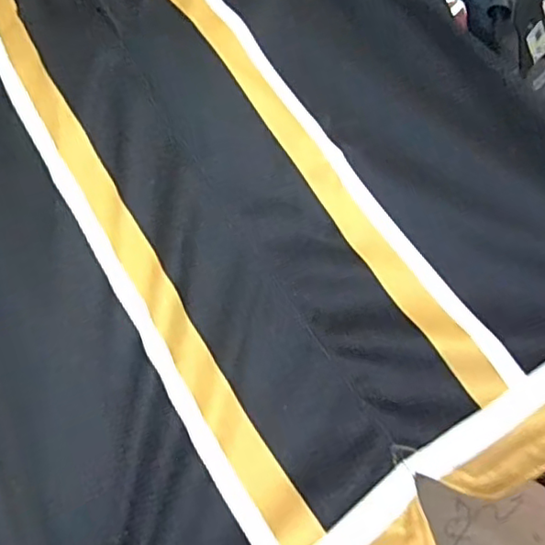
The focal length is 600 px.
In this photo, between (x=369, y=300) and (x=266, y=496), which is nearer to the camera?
(x=266, y=496)

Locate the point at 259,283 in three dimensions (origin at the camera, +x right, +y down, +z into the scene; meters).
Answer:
(-0.004, 0.004, 0.289)

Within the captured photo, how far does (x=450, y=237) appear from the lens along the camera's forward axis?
0.286m

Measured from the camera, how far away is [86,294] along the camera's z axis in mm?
292

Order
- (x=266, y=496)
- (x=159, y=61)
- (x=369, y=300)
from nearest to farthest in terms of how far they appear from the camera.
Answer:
1. (x=266, y=496)
2. (x=369, y=300)
3. (x=159, y=61)

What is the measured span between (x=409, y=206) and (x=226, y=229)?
0.091 metres

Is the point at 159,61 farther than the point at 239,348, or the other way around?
the point at 159,61

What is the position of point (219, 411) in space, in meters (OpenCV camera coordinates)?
(-0.020, 0.057, 0.272)

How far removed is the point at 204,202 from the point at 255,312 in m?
0.059

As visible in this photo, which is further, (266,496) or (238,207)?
(238,207)

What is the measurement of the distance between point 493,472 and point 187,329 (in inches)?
5.69

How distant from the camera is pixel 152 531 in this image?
0.846 feet

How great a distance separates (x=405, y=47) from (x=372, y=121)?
53 millimetres

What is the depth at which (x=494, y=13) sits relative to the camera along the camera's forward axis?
370 millimetres

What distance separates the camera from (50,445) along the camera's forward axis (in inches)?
10.85

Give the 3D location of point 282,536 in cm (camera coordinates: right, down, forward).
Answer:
(0.6, 10.0, 24.9)

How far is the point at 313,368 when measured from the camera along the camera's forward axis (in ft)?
0.908

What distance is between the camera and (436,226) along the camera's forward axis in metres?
0.290

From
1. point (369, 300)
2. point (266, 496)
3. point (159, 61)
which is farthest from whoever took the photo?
point (159, 61)

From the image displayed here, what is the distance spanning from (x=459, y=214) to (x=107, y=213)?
0.558ft

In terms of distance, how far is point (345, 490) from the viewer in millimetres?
254

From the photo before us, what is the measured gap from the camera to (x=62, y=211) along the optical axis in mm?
300

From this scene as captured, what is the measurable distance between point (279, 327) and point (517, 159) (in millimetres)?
145
